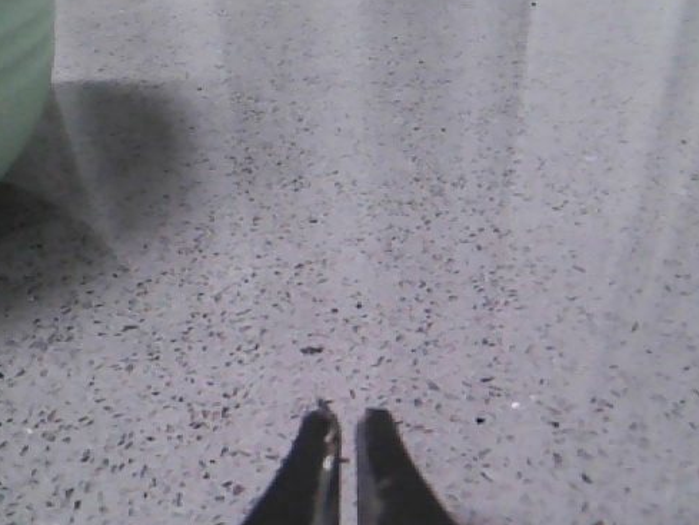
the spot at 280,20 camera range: 43 centimeters
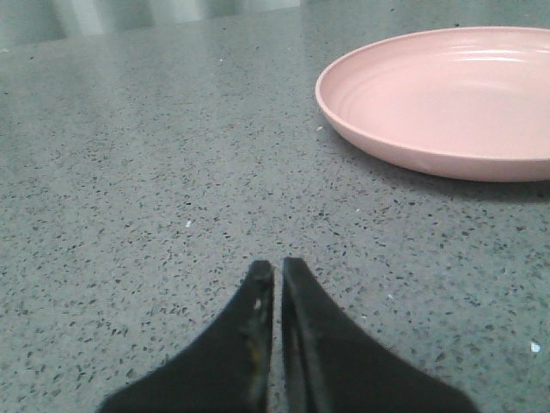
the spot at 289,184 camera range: 23 centimeters
